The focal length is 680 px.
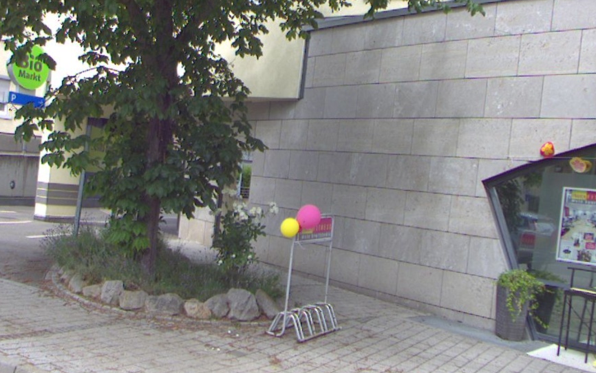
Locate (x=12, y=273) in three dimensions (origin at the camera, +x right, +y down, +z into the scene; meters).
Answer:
(-3.90, 1.14, 8.90)

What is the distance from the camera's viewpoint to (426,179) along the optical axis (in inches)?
391

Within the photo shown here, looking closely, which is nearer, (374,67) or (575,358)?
(575,358)

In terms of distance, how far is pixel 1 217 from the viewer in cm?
1540

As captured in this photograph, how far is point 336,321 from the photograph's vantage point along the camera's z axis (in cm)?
787

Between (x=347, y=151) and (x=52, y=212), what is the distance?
325 inches

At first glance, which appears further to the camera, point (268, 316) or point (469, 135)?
point (469, 135)

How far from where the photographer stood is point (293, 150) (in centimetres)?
1208

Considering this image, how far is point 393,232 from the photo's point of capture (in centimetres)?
1029

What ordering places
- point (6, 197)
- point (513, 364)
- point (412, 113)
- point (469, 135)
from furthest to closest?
1. point (6, 197)
2. point (412, 113)
3. point (469, 135)
4. point (513, 364)

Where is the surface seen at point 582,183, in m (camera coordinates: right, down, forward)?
(3.41, -0.04, 8.64)

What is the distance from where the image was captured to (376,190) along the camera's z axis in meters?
10.6

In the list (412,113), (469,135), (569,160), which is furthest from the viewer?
(412,113)

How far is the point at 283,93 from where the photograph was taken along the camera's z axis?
12.2 metres

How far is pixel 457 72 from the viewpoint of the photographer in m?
9.71

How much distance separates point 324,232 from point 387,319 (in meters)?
1.76

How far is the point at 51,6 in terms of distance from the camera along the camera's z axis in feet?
22.5

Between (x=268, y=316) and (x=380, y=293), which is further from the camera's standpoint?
(x=380, y=293)

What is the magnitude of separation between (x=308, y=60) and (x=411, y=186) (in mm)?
3129

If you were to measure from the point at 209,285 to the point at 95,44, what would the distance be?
320cm

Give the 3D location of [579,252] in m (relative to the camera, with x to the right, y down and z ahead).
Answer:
(3.38, 0.77, 8.64)

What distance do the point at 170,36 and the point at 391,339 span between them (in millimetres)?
4125

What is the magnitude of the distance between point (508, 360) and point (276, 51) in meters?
6.90
